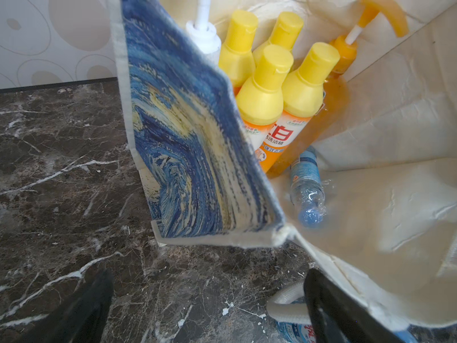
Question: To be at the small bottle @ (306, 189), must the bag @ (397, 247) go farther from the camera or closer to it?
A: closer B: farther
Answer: B

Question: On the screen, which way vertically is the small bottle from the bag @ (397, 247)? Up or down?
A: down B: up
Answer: B

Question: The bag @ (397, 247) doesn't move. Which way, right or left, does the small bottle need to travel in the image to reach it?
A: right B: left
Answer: A

